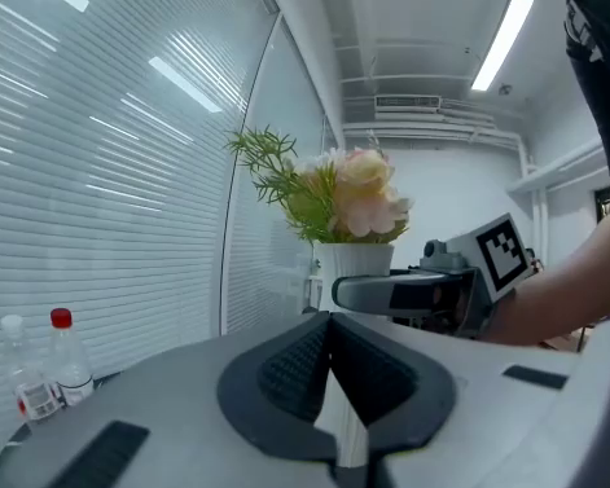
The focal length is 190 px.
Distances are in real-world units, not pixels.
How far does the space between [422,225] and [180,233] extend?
113.77 inches

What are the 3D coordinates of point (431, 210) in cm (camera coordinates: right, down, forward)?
(187.2, -46.3, 249.9)

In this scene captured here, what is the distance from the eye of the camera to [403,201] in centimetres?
12.8

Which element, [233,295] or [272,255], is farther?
[272,255]

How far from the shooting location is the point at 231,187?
721mm

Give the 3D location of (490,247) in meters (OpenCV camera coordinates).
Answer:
(0.157, 0.009, 0.126)

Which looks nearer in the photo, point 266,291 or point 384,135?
point 266,291

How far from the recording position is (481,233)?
0.130 meters

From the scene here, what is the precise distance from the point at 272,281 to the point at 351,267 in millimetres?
1009

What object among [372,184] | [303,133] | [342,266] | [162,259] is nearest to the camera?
[372,184]

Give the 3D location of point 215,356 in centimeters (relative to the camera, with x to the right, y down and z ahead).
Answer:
(-3.6, 4.5, 7.2)

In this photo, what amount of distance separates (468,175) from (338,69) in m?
2.545

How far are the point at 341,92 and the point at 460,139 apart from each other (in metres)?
1.937

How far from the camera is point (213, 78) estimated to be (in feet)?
1.726

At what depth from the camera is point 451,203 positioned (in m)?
2.402

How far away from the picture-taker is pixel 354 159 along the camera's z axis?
131 mm

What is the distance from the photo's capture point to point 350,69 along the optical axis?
205.3cm

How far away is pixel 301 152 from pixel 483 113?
116.75 inches

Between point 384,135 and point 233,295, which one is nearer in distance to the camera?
point 233,295

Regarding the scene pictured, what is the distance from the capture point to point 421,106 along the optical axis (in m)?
1.884

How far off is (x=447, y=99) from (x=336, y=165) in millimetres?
3335

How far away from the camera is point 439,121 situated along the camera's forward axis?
1998mm

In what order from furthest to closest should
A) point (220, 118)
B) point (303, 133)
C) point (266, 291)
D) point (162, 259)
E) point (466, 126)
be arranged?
point (466, 126) → point (303, 133) → point (266, 291) → point (220, 118) → point (162, 259)
